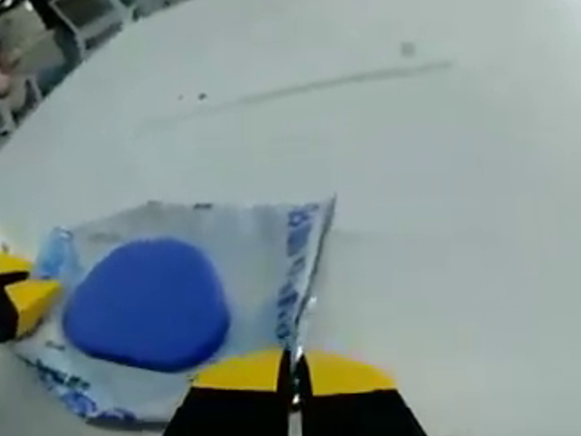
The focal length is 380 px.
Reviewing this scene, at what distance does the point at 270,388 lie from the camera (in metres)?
0.090

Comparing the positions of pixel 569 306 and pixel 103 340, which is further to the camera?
pixel 103 340

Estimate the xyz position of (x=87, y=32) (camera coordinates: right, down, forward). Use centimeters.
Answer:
(-129.6, -114.7, 193.3)

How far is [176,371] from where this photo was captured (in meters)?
0.155

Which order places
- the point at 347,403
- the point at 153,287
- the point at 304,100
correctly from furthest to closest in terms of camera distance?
the point at 304,100 → the point at 153,287 → the point at 347,403

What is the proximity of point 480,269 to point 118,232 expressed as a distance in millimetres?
205

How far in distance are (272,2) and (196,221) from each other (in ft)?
1.538

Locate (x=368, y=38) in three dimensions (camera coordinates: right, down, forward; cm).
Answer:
(7.6, -17.2, 32.8)

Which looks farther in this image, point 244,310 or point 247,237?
point 247,237

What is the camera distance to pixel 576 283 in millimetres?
124

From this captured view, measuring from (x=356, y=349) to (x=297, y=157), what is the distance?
133 millimetres

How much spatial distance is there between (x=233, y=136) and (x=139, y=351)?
0.176m

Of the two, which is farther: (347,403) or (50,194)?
(50,194)

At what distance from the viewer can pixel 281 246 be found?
17.6 centimetres

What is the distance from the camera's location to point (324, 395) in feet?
0.288

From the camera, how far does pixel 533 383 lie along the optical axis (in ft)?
0.355

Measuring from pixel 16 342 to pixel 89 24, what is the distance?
2.394m

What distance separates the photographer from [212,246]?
191 mm

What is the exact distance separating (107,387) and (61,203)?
21.8 cm

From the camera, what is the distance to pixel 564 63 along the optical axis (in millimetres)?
216

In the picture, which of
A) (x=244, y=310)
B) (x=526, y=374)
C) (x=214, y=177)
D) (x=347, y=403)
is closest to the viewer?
(x=347, y=403)

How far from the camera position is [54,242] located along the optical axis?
224 mm

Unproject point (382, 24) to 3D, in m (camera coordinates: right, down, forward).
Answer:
(0.096, -0.198, 0.344)
